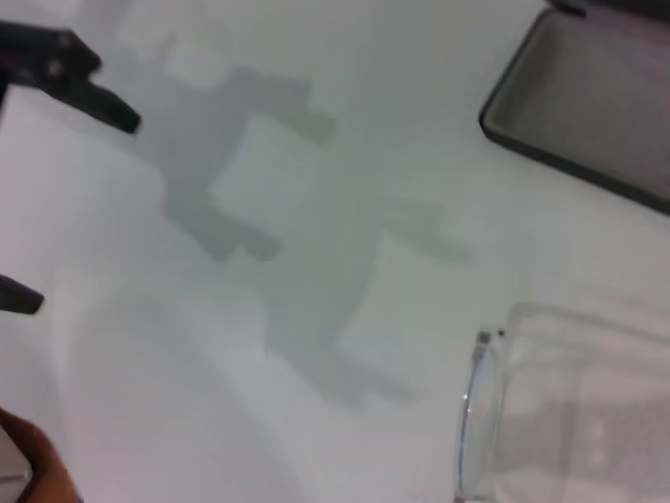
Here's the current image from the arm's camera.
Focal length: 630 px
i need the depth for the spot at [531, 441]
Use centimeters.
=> 27 cm.
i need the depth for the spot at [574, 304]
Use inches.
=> 11 in.
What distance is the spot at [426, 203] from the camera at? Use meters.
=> 0.31 m.
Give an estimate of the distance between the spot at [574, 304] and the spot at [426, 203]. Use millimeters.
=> 83 mm.
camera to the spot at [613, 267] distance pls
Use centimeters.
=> 27 cm.
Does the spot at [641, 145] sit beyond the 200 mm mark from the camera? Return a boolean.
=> True
